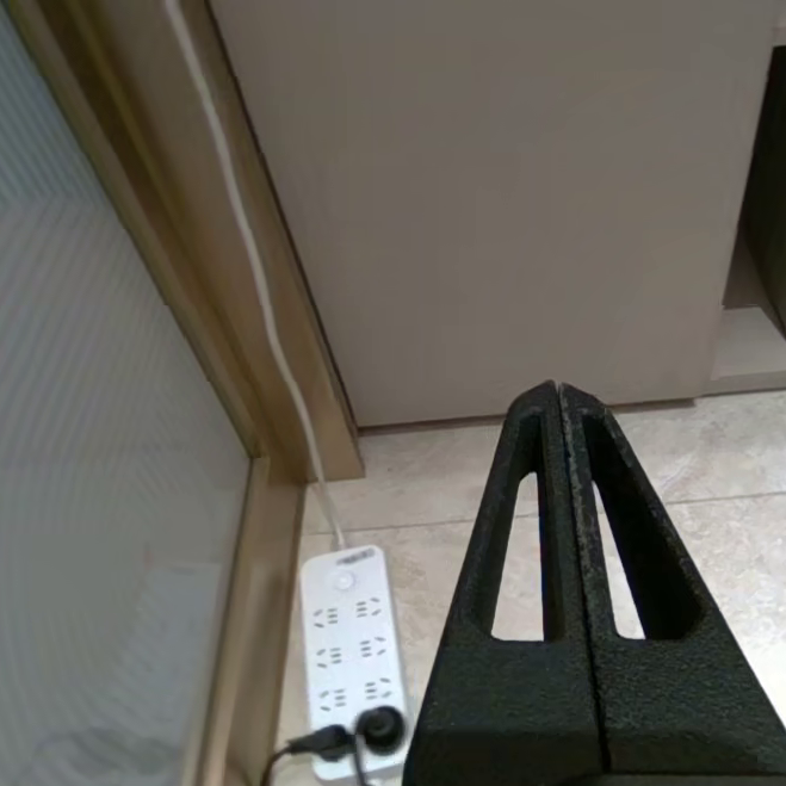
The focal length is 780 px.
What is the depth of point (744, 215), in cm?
104.5
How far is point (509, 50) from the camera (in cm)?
58.2
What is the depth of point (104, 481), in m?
0.516
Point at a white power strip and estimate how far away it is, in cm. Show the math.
Pixel: (354, 675)
Edge pixels: (306, 672), (400, 656)
Apparent size = sqrt((400 - 306)**2 + (672 - 656)**2) = 95 px
Physical size ~ 9.1 cm
Depth = focal length * physical size / apparent size = 780 * 9.1 / 95 = 74.7 cm
